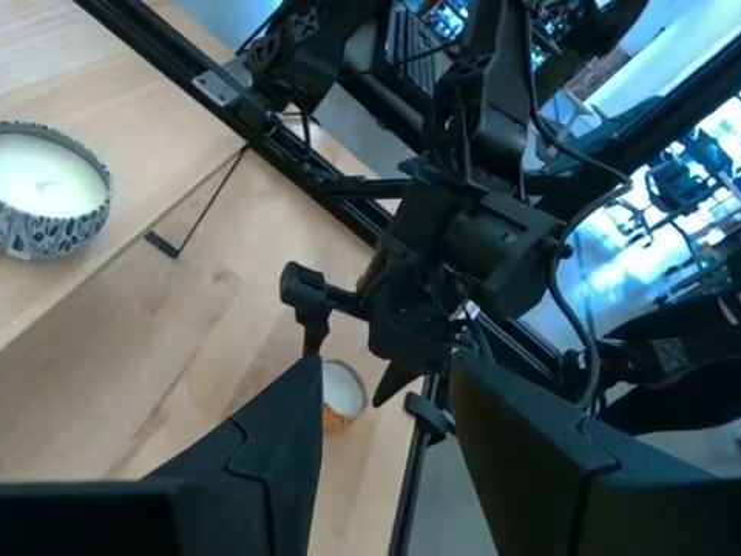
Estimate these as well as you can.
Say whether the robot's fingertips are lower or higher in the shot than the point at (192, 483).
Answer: In the shot, the robot's fingertips appear higher than the point at (192, 483).
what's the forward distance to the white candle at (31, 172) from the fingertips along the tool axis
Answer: Depth-wise, along the approach, the white candle at (31, 172) lies in front of the fingers by 13.2 cm.
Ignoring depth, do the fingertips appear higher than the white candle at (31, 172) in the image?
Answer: No.
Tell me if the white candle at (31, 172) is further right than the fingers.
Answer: no
